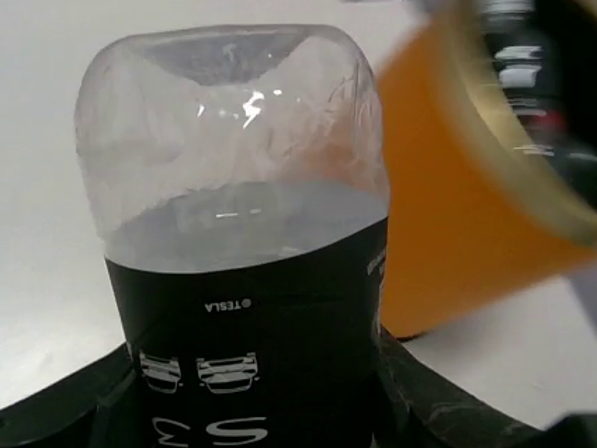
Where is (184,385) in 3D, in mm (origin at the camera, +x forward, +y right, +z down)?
(95, -20, 29)

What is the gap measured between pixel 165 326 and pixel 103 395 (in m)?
0.015

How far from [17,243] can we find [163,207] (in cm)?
40.1

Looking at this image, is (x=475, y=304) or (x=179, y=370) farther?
(x=475, y=304)

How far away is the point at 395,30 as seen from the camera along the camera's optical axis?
81.1cm

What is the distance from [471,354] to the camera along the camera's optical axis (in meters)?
0.604

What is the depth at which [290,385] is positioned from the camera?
0.317 feet

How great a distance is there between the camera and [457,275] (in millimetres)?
406

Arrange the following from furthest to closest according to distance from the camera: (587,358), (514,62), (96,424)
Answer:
1. (587,358)
2. (514,62)
3. (96,424)

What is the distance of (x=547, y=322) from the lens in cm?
68.4

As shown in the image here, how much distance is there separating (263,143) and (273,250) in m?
0.020

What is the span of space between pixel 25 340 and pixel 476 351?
457 millimetres

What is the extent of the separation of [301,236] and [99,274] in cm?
40.5

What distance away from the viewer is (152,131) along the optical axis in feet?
0.324

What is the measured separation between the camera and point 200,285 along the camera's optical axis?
0.290ft

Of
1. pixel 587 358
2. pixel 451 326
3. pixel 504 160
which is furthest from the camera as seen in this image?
pixel 587 358

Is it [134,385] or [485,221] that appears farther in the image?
[485,221]

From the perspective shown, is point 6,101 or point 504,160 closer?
point 504,160

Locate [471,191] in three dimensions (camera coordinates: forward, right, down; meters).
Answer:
(0.338, 0.105, -0.019)

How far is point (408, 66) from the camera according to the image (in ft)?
1.153

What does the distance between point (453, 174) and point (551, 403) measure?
0.422 meters

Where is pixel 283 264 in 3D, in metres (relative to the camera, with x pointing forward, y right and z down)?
(0.090, -0.003, 0.007)

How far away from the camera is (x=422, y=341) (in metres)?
0.581
